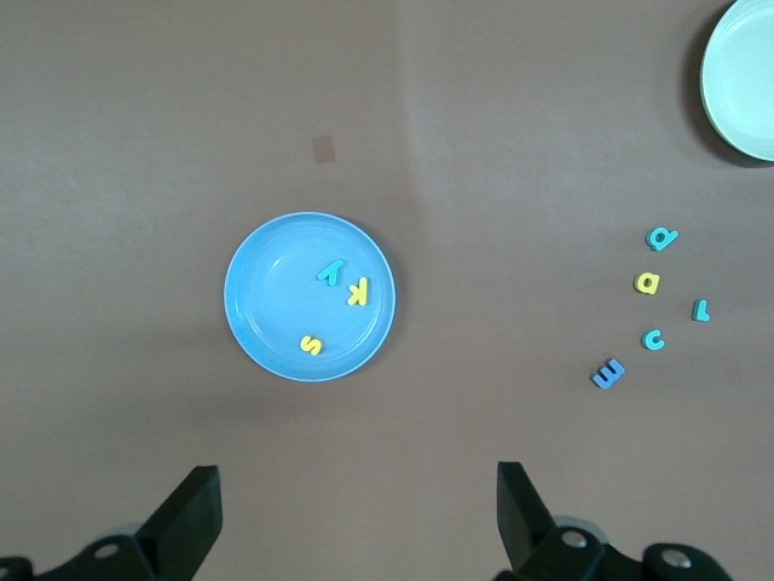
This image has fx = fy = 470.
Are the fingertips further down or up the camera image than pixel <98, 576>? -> Up
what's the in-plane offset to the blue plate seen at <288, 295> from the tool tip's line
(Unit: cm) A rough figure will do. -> Left by 11 cm, then up by 3 cm
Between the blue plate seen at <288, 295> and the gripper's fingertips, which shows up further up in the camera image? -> The blue plate seen at <288, 295>
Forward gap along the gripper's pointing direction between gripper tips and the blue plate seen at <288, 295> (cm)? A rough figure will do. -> 40 cm
